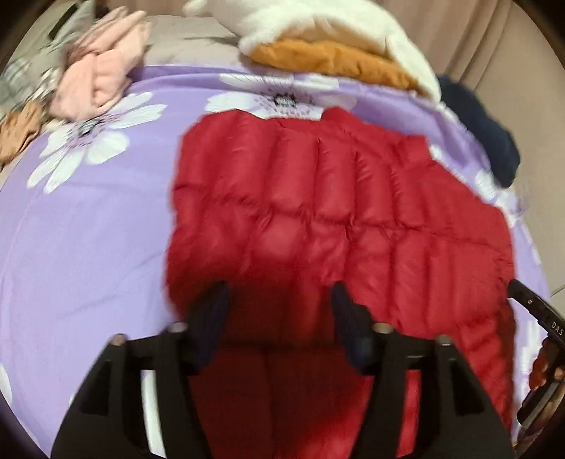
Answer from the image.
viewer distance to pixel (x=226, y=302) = 10.4 cm
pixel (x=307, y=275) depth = 13.5 cm
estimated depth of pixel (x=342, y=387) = 9.8 cm
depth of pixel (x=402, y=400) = 3.9 cm
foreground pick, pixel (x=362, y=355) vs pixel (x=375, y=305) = pixel (x=362, y=355)
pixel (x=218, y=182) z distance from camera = 15.0 cm
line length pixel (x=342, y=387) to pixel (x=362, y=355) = 5.4 cm
